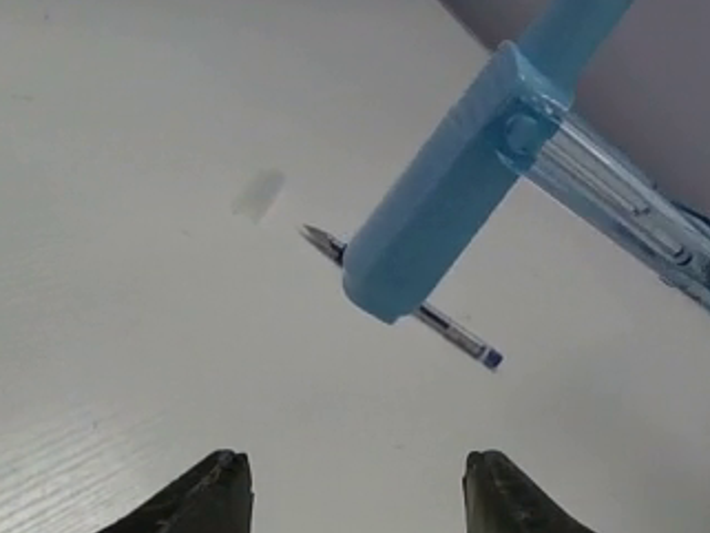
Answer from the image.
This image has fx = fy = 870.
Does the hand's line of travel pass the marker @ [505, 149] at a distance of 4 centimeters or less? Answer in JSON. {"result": false}
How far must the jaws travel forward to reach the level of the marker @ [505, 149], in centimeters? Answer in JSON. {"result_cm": 2.9}
